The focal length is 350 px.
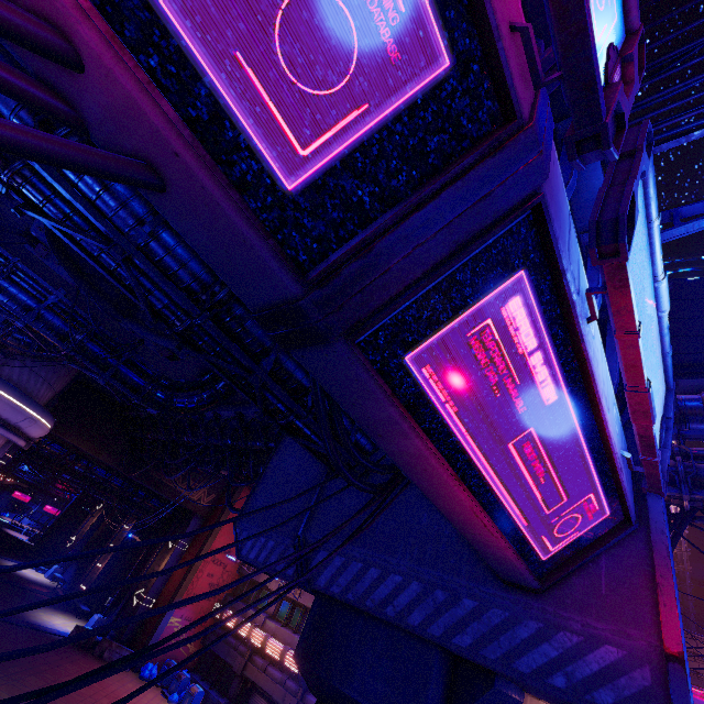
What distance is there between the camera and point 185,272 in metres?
5.13

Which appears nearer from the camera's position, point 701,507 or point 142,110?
point 142,110

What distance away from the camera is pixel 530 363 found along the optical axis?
274 centimetres

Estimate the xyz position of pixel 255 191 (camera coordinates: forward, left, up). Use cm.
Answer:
(169, 46, 77)

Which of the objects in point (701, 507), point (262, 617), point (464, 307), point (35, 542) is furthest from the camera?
point (35, 542)

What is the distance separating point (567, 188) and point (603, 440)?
2447mm

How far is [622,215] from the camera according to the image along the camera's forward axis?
86.8 inches

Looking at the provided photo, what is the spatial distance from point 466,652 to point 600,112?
21.4ft

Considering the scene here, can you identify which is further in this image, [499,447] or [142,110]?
[499,447]

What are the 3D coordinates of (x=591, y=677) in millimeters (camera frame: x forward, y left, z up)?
(4145, -2817, -3827)

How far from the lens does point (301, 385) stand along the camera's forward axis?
654 cm

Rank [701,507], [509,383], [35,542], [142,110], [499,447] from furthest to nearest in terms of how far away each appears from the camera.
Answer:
1. [35,542]
2. [701,507]
3. [499,447]
4. [509,383]
5. [142,110]

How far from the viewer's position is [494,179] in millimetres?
1914

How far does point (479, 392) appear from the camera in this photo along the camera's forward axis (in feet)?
8.92

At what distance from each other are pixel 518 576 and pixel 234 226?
16.8 ft

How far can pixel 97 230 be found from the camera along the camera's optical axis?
179 inches

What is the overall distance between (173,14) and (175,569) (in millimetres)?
3224

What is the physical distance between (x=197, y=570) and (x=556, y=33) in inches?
1267

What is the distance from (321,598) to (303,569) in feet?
2.15

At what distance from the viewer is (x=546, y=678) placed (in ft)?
14.6

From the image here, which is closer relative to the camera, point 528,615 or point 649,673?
point 649,673

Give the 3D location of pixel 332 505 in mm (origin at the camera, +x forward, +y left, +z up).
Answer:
(7379, 404, -3217)

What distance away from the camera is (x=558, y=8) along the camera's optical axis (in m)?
1.60
